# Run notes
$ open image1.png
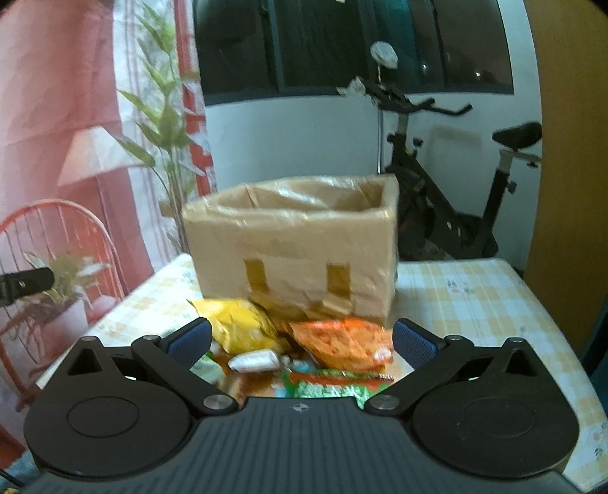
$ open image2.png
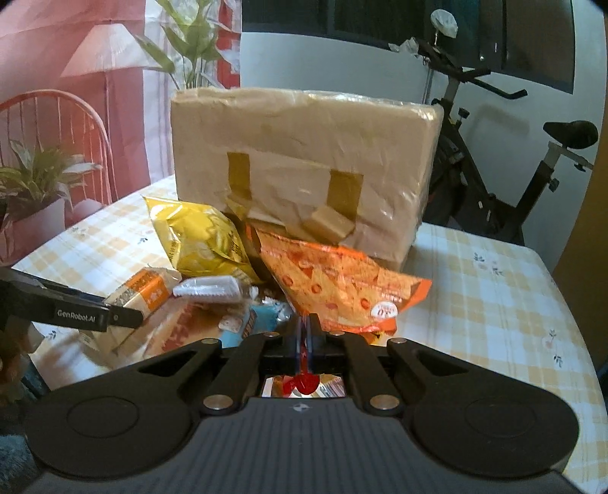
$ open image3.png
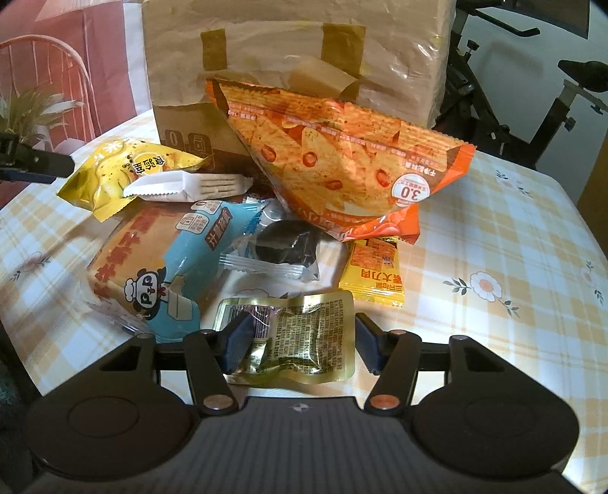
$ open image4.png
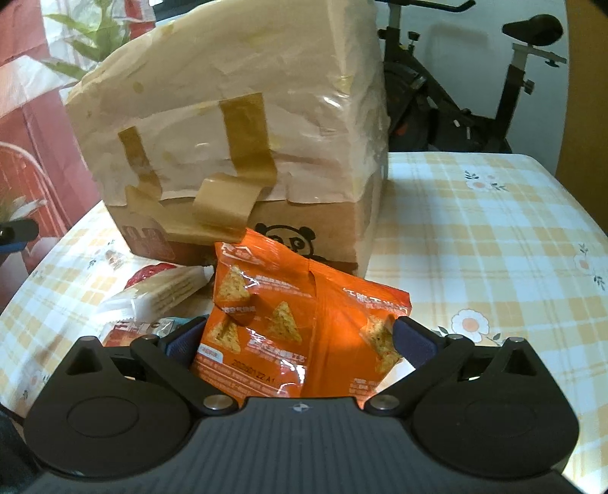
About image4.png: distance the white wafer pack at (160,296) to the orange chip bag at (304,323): 11.9 centimetres
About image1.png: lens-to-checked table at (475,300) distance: 45.4 centimetres
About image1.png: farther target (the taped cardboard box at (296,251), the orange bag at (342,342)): The taped cardboard box
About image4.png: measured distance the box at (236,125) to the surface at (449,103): 106.3 centimetres
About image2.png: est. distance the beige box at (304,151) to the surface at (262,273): 14.4 centimetres
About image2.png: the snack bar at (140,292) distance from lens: 24.2 centimetres
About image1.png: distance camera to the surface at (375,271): 31.1 centimetres
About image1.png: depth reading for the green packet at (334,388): 27.2 centimetres
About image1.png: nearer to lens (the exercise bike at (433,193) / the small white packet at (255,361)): The small white packet
